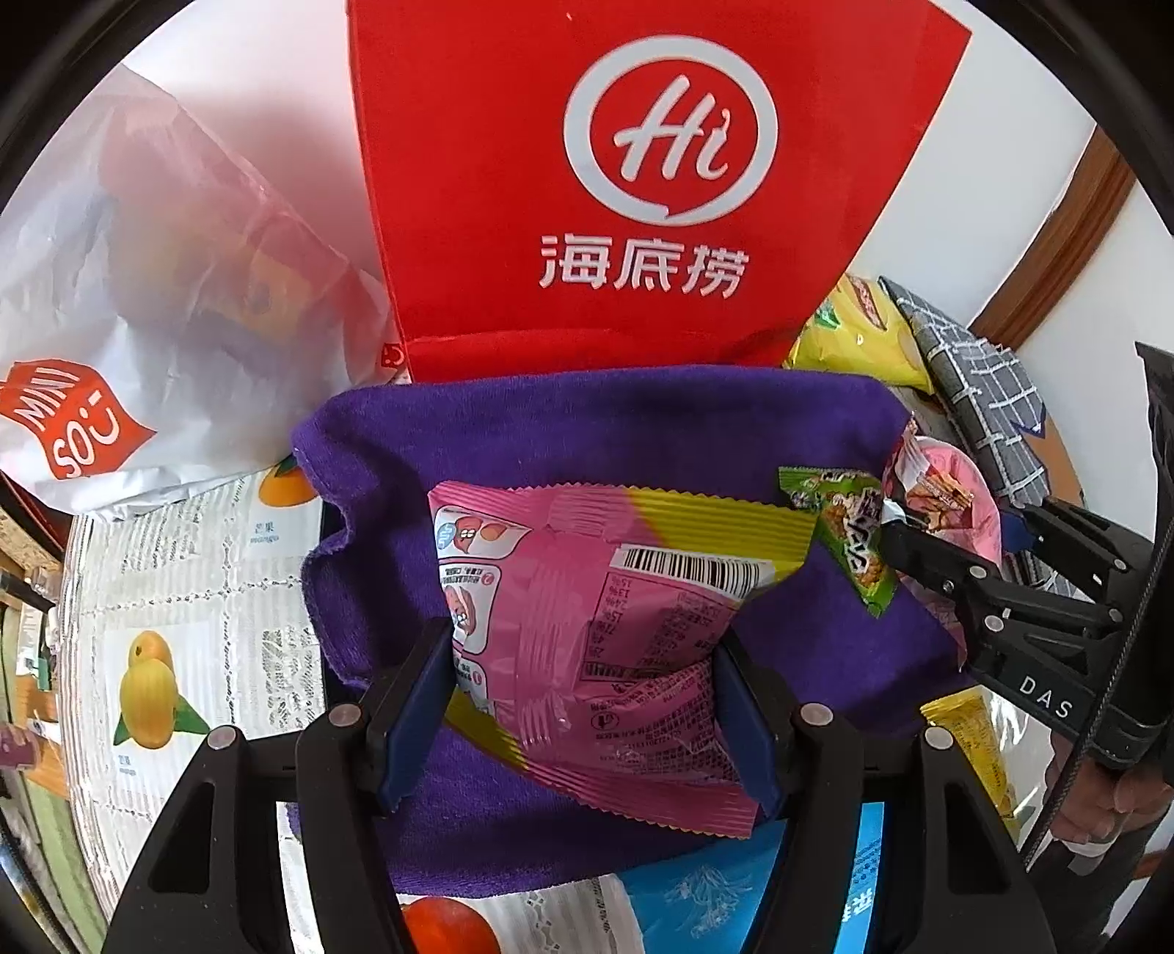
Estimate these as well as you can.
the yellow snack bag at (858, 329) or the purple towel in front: the purple towel
